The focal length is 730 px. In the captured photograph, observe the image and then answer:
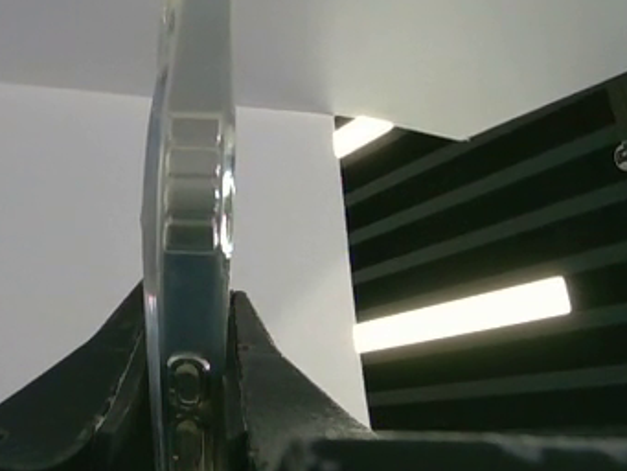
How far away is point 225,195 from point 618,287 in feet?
7.022

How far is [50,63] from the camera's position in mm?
744

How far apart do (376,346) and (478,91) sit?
1.952 meters

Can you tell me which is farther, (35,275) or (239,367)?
(35,275)

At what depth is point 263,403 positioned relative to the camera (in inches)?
3.35

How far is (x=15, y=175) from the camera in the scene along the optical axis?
0.765 m

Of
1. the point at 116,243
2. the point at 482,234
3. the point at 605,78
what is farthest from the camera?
the point at 482,234

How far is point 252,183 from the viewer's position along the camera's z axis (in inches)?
38.73

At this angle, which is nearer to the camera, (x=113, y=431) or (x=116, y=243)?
(x=113, y=431)

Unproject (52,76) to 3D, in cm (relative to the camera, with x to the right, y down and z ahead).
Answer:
(-29.2, -17.8, 77.4)

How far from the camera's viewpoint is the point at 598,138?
6.831ft

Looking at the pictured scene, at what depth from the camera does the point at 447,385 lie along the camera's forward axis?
260.6 cm

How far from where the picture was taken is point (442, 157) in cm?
260.9

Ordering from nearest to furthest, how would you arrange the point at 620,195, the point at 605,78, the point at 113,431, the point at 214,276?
the point at 113,431, the point at 214,276, the point at 605,78, the point at 620,195

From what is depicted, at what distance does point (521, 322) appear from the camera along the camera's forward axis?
229.6 centimetres

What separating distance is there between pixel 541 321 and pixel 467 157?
59.9 cm

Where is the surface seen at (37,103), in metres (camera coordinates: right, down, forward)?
(-0.319, -0.152, 0.801)

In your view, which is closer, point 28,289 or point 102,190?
point 28,289

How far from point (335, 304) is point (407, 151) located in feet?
5.947

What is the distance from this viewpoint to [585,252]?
2.136 meters

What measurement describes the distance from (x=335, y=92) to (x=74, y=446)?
0.934 metres

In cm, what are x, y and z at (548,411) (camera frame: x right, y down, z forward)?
(68.9, 51.9, 225.9)

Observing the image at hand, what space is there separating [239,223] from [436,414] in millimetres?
1891
